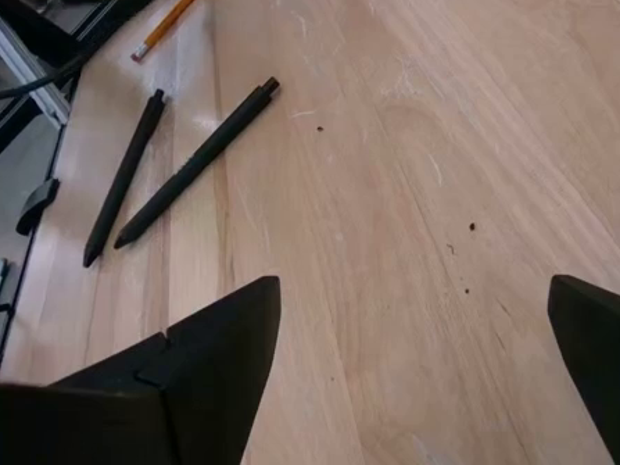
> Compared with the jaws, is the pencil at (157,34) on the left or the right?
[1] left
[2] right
1
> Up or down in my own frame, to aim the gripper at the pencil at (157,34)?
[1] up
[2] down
1
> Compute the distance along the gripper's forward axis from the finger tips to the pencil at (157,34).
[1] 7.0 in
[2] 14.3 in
2
